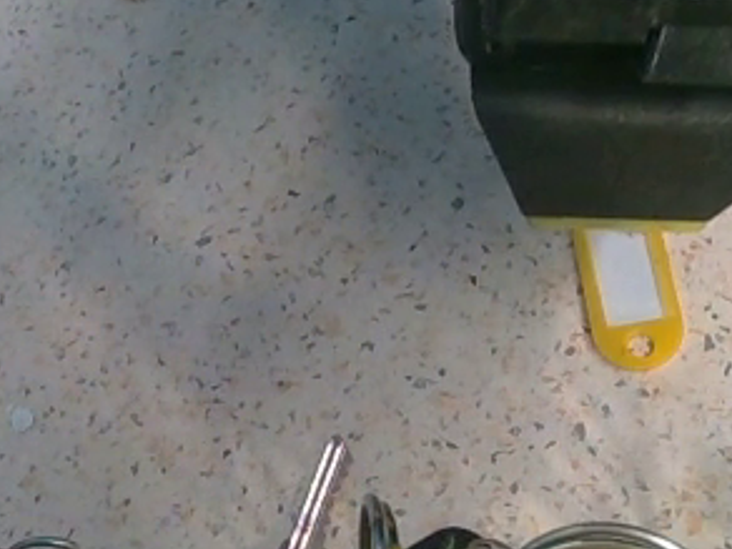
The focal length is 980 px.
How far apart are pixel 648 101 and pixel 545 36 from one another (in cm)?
3.2

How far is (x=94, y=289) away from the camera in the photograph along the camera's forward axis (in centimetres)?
28.8

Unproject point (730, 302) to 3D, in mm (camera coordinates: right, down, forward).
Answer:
(89, 7, 237)

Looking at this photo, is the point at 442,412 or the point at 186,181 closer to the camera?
the point at 442,412

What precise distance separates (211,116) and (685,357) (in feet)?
0.511

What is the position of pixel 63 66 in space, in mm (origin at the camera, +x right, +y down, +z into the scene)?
(-100, -69, 324)

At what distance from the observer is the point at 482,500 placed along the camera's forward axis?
235mm

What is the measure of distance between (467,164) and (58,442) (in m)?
0.138

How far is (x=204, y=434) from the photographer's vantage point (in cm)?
26.1

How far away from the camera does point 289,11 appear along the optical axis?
0.307 metres

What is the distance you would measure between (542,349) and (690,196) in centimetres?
7.6

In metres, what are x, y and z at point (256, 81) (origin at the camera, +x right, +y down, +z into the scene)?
(-0.034, -0.059, 0.300)

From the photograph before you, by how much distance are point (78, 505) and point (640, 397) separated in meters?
0.150

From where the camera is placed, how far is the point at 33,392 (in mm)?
280

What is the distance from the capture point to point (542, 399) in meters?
0.240

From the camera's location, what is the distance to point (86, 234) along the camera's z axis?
29.6 cm

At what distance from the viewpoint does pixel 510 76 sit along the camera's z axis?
0.513ft

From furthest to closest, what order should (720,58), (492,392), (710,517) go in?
(492,392), (710,517), (720,58)

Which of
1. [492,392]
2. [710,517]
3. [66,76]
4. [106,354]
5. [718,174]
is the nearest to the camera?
[718,174]

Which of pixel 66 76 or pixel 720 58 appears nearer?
pixel 720 58

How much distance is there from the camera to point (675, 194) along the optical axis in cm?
17.8

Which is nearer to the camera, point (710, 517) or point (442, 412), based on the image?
point (710, 517)

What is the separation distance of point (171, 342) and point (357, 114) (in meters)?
0.085
